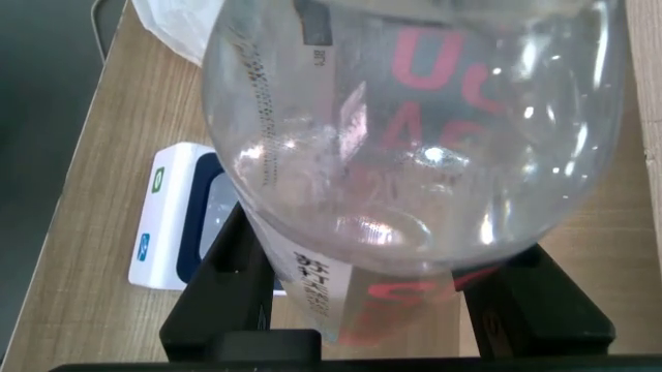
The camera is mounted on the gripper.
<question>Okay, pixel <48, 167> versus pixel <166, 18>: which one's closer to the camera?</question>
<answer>pixel <166, 18></answer>
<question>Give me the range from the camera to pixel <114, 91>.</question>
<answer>264mm</answer>
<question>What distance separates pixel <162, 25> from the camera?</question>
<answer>259mm</answer>
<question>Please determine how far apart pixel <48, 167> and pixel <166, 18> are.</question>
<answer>627mm</answer>
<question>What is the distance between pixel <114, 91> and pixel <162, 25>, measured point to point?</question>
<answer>64mm</answer>
